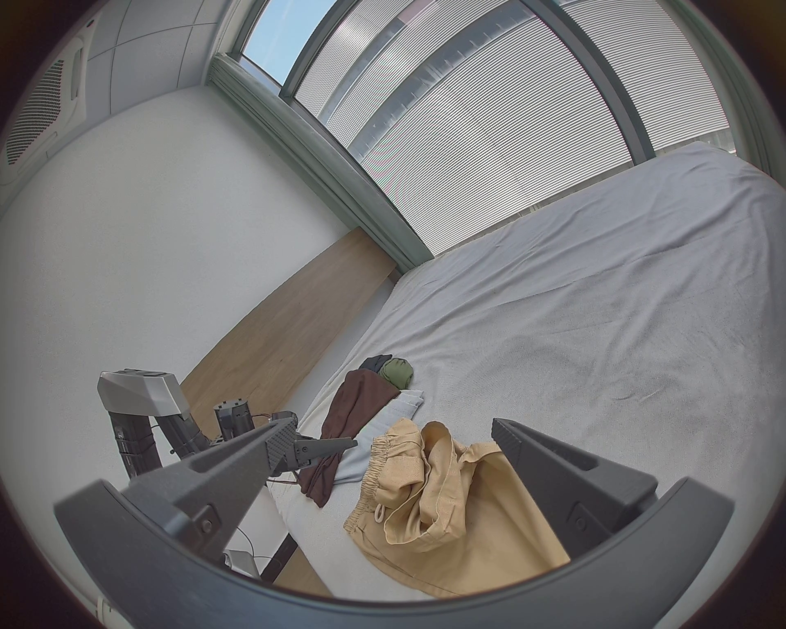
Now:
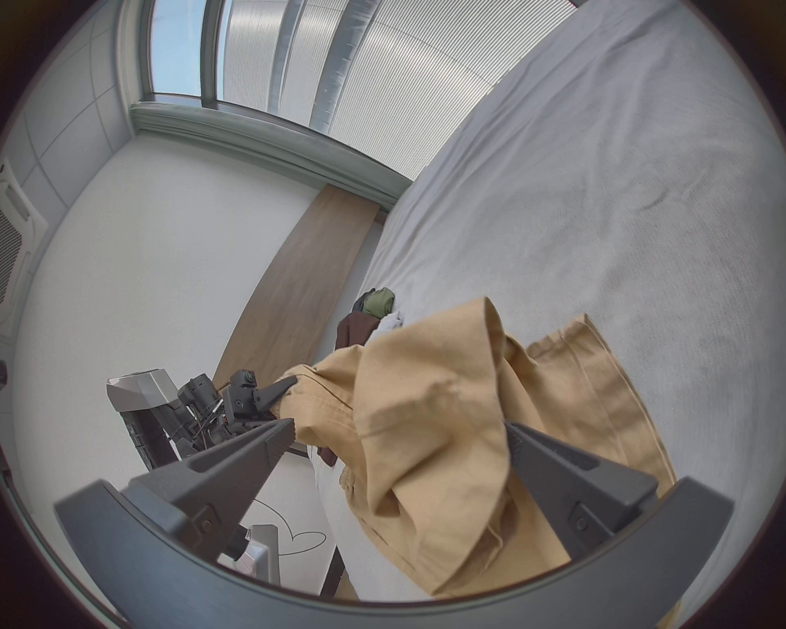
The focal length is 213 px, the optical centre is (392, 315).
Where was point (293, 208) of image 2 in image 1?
[321, 237]
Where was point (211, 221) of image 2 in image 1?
[240, 212]
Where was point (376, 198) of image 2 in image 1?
[396, 257]
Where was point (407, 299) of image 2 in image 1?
[431, 382]
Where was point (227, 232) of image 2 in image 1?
[252, 232]
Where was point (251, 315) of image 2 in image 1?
[249, 326]
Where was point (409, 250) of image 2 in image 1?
[434, 335]
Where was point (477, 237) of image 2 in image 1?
[509, 364]
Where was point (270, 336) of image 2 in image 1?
[262, 354]
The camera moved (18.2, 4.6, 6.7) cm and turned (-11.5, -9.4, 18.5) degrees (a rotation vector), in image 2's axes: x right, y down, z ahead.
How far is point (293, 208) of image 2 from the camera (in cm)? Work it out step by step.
Same point in image 1: (321, 237)
Lens distortion: too large to triangulate
Depth ≈ 116.9 cm
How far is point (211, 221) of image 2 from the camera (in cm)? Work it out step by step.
Same point in image 1: (240, 212)
Lens distortion: too large to triangulate
Depth ≈ 92.6 cm
